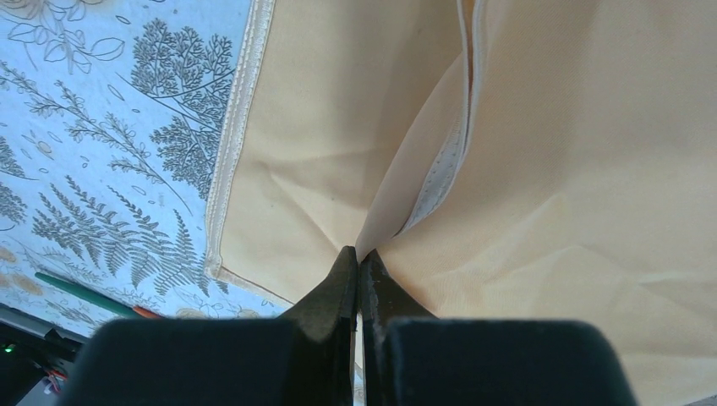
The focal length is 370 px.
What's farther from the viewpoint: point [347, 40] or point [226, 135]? That's point [226, 135].
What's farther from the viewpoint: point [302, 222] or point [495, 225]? That's point [302, 222].
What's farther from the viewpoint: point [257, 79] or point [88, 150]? That's point [88, 150].
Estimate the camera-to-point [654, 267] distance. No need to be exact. Its depth is about 155 millimeters.
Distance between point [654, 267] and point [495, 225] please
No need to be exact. Just about 70 millimeters.
